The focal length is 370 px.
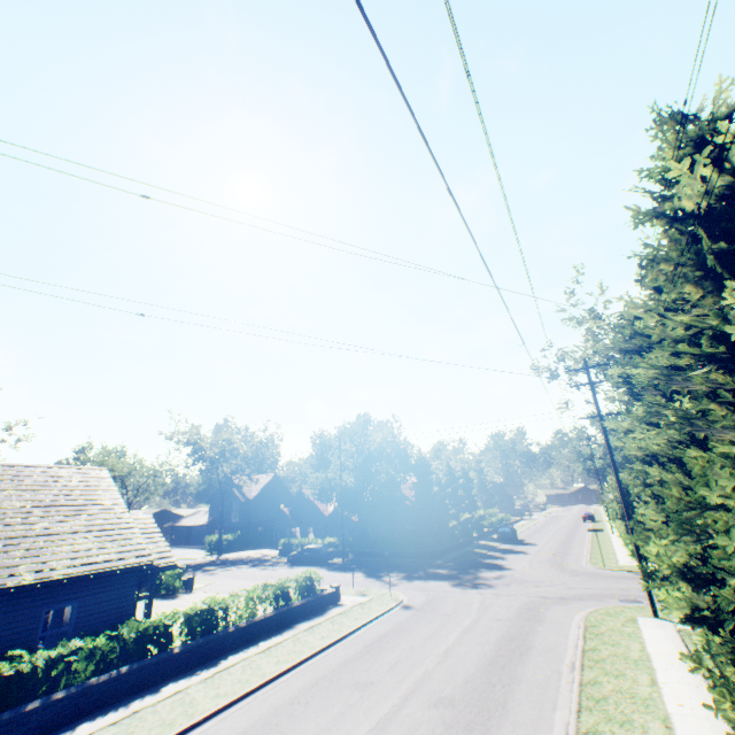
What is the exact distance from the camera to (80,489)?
17.2m

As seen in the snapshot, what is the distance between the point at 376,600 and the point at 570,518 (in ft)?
223

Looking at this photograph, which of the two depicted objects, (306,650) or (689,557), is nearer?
(689,557)

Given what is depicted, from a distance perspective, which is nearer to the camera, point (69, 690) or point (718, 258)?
point (718, 258)

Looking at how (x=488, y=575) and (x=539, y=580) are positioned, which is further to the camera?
(x=488, y=575)

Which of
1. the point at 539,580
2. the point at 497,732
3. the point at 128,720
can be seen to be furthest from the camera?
the point at 539,580

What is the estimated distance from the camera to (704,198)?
6.04 metres

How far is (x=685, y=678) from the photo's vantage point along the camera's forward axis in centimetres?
1048

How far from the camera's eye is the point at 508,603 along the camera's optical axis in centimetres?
1892

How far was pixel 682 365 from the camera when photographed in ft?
32.2

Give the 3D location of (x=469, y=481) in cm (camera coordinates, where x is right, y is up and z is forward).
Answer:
(1427, -1604, 5159)

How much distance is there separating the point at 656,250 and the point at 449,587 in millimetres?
22983

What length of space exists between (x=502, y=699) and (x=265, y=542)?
5382 centimetres

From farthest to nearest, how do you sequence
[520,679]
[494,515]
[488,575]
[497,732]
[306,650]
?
[494,515] → [488,575] → [306,650] → [520,679] → [497,732]

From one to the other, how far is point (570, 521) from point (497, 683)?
65.6 m

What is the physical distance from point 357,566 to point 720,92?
35464 mm

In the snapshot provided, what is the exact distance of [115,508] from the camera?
17266 mm

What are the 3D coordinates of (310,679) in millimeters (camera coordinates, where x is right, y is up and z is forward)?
(-1862, -10214, 12039)

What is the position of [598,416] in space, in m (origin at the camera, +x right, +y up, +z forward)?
(11.52, -2.43, 18.30)

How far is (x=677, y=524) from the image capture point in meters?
6.14

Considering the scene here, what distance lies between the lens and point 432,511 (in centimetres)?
3762

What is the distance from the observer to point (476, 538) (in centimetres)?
4559

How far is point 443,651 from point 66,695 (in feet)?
38.6
